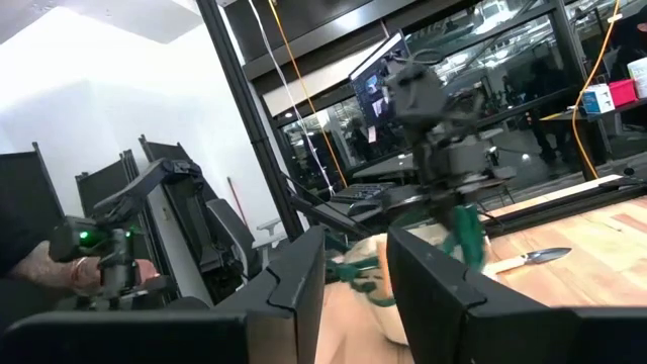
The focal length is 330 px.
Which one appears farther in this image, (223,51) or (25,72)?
(25,72)

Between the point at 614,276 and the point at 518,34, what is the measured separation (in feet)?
12.494

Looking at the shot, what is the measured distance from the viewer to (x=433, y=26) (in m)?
3.511

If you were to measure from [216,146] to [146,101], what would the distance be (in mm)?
788

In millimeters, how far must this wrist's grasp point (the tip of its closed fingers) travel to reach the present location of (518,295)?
54

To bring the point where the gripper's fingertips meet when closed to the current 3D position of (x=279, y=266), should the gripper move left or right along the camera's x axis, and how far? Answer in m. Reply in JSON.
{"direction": "left", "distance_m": 0.022}

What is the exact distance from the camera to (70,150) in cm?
279.6

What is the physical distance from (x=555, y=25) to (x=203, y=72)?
3.726 meters

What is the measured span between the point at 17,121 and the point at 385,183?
10.726 ft

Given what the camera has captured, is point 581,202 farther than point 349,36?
No

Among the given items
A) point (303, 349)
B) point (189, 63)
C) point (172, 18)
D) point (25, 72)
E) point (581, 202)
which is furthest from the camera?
point (189, 63)

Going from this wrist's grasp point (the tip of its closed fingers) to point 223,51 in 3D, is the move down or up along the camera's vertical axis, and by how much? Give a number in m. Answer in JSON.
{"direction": "up", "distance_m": 0.330}

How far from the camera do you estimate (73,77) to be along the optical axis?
2752mm

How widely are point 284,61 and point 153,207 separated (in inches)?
79.69

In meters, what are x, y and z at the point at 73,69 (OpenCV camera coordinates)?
(-2.186, -0.970, 2.751)

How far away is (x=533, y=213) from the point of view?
73.9 centimetres

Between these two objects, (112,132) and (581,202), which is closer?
(581,202)

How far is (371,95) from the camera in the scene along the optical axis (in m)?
1.659

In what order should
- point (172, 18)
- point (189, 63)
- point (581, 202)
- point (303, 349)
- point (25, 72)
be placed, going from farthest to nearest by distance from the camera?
point (189, 63) → point (172, 18) → point (25, 72) → point (581, 202) → point (303, 349)

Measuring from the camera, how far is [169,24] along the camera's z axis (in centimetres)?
324.1

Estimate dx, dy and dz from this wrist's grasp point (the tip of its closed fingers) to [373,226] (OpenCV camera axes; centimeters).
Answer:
(13.9, 13.1, 101.1)

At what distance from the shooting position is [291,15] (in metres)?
3.500

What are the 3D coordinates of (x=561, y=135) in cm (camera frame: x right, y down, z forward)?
(248.7, -50.7, 348.0)

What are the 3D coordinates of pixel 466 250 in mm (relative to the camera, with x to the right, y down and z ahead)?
(169, 83, 403)

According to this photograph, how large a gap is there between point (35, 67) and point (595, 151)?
5.306m

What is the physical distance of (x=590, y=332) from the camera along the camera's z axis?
0.035 meters

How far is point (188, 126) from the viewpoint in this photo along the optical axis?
352.6 centimetres
